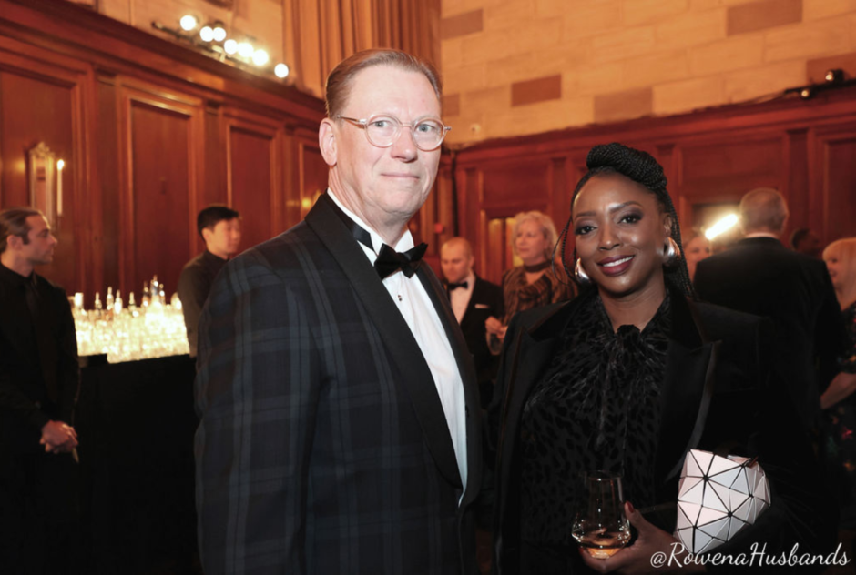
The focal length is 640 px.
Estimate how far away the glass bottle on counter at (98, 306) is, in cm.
435.4
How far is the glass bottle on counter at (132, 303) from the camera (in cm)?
466.4
